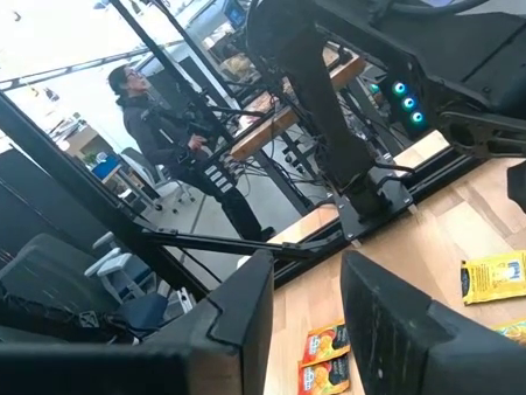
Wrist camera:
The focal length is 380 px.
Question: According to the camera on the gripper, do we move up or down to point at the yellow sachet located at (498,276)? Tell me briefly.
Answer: Down in the wrist-cam view.

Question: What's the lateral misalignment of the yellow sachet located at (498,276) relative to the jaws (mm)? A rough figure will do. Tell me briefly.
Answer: Approximately 238 mm right.

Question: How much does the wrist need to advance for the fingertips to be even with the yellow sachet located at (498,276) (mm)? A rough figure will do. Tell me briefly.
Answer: Around 271 mm forward.

